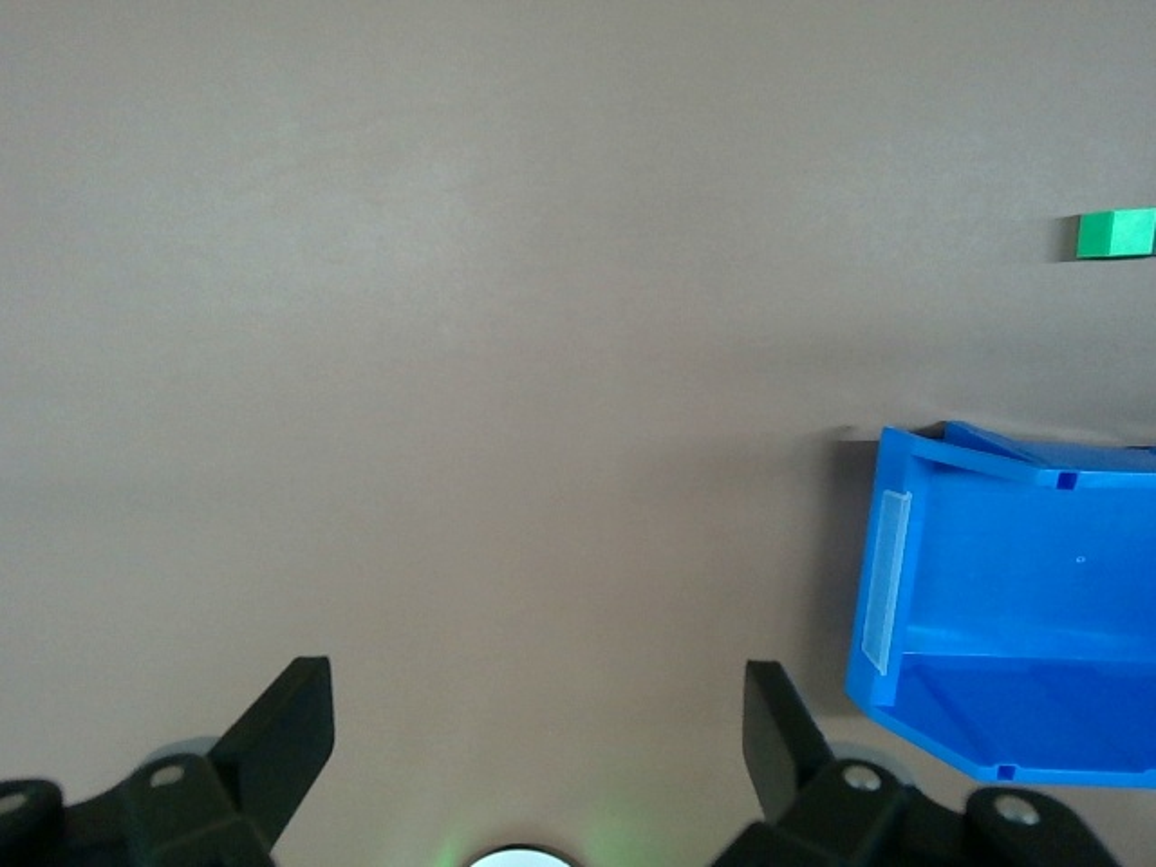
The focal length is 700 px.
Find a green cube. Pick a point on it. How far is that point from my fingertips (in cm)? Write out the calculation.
Where the fingertips would meet: at (539, 705), depth ≈ 16.4 cm
Green cube: at (1109, 233), depth ≈ 52.3 cm
Ahead = object depth - fingertip depth = 52.3 - 16.4 = 35.9 cm
Right of the fingertips ≈ 40.8 cm
Down from the fingertips ≈ -21.9 cm
Total distance = sqrt(ahead^2 + right^2 + down^2) = sqrt(35.9^2 + 40.8^2 + (-21.9)^2) = 58.6 cm
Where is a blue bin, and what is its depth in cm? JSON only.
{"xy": [1005, 642], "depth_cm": 63.3}
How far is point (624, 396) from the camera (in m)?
0.593
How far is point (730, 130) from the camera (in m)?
0.545
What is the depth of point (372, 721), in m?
0.666
